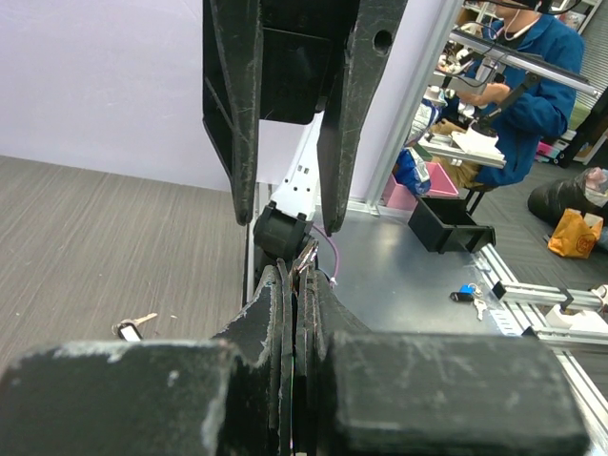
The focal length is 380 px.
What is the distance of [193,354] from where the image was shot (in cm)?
3.4

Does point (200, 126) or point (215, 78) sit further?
point (200, 126)

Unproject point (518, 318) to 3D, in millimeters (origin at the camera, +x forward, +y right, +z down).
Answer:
(716, 416, 174)

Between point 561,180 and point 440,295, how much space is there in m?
2.991

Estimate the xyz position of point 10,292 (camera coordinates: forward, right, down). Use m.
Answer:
(0.501, -0.398, 0.087)

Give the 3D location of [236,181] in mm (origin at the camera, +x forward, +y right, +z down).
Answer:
(150, -27, -19)

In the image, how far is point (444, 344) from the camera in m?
0.035

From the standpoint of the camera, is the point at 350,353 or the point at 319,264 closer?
the point at 350,353

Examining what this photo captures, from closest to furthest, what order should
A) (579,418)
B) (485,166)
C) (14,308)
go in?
(579,418)
(14,308)
(485,166)

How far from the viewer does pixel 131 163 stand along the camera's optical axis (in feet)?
2.641

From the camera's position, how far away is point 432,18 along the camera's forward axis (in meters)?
0.692

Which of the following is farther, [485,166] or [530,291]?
[485,166]

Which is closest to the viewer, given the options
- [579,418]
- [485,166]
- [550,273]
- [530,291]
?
[579,418]

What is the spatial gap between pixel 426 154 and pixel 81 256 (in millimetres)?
922

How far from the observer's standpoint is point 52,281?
0.531m

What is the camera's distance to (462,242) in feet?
2.729

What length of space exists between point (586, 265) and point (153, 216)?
9.915 feet

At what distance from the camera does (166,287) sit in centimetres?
57.3

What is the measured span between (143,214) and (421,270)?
0.557 meters

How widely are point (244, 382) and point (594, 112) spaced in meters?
5.101

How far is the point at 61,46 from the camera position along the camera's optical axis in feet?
2.167

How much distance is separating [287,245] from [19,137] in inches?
24.56

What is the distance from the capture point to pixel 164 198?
75.4cm
